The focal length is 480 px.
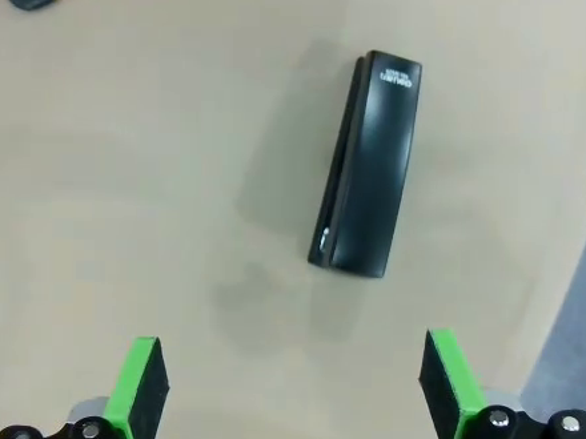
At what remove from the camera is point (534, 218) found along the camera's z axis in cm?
28.3

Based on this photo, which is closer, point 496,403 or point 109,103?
point 496,403

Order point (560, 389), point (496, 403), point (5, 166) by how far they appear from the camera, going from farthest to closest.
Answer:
point (560, 389), point (5, 166), point (496, 403)

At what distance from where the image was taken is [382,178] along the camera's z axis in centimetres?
22.7

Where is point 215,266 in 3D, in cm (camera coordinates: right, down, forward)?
(-4.4, 2.7, 27.0)

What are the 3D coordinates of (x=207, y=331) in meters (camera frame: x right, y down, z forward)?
(-0.050, 0.066, 0.274)

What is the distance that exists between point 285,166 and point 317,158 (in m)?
0.02

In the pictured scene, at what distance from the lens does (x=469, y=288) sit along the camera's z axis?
0.28 metres

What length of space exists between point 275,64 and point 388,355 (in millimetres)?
186

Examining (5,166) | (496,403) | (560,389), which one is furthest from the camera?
(560,389)

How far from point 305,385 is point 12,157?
0.740 ft

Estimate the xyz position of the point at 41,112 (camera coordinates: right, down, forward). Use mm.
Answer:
(-148, -63, 253)

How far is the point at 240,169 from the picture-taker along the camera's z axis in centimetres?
26.6

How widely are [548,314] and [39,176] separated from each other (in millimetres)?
338

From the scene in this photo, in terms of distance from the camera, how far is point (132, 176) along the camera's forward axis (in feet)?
0.86

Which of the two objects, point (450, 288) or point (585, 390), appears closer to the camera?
point (450, 288)

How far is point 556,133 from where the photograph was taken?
27.9 cm

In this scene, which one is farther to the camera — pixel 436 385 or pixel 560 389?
pixel 560 389

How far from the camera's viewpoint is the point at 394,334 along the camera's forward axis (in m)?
0.28

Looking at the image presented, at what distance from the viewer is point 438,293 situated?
28.3 cm

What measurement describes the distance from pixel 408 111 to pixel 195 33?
127mm

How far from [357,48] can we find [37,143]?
0.642 feet

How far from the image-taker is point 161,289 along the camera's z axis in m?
0.27
